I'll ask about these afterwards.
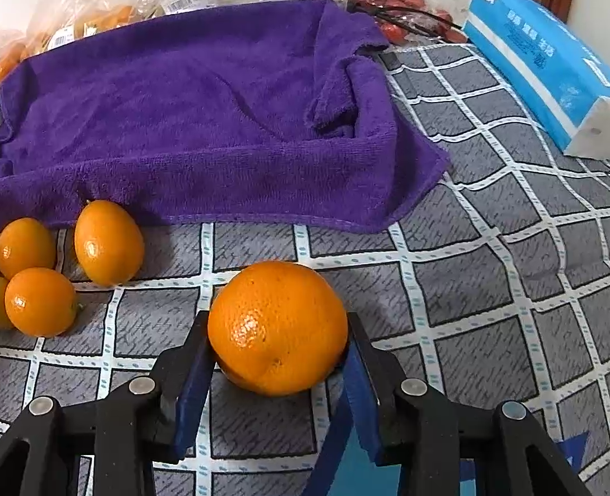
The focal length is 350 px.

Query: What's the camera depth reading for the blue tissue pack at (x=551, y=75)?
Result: 6.4 inches from the camera.
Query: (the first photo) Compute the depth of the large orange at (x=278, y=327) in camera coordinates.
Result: Somewhere near 3.5 inches.
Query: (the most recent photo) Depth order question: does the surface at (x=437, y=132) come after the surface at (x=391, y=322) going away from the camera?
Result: yes
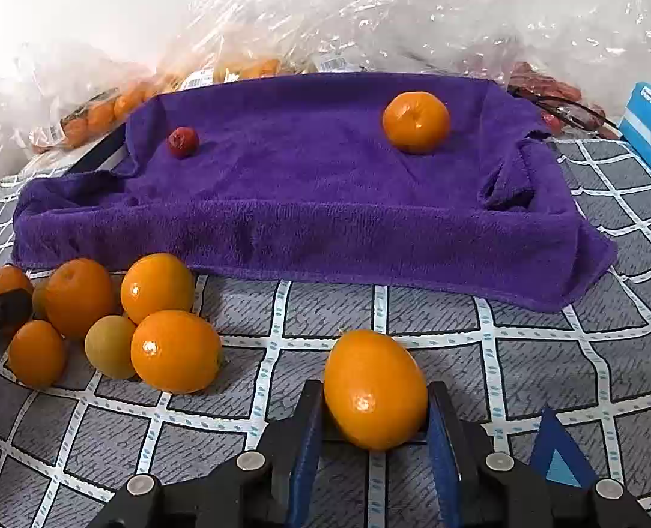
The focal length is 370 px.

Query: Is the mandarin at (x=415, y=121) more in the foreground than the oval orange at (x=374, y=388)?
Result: no
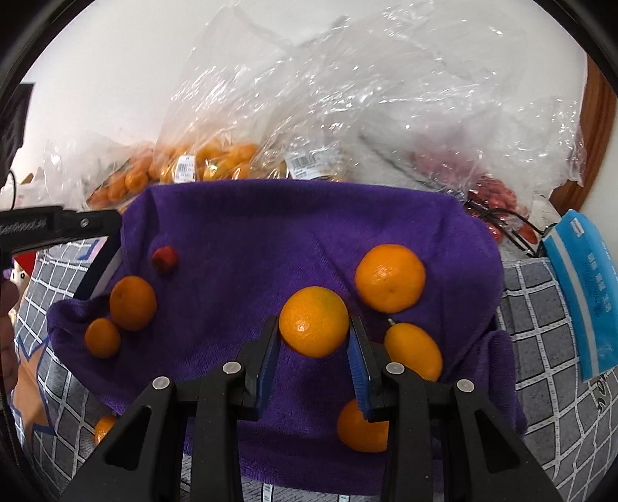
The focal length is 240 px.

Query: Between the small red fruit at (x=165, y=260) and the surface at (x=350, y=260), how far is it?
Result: About 5.8 inches apart.
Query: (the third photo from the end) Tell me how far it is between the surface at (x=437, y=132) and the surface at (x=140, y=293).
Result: Just about 7.2 inches.
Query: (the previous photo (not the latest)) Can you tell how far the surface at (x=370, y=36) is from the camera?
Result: It's 11.3 inches away.
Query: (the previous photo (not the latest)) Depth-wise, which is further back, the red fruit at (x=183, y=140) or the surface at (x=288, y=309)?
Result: The red fruit at (x=183, y=140) is more distant.
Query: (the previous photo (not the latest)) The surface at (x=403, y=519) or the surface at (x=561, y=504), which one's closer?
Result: Should be the surface at (x=561, y=504).
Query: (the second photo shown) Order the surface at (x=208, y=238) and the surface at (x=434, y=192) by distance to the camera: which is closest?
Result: That's the surface at (x=208, y=238).
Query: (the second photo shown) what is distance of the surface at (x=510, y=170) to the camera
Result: I'd say 6.7 inches.
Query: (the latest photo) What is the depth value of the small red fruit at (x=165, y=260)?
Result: Looks like 6.6 inches.
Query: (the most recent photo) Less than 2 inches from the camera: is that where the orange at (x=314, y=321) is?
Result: no
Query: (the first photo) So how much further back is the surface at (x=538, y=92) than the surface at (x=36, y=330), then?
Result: The surface at (x=538, y=92) is 2.7 inches farther back.
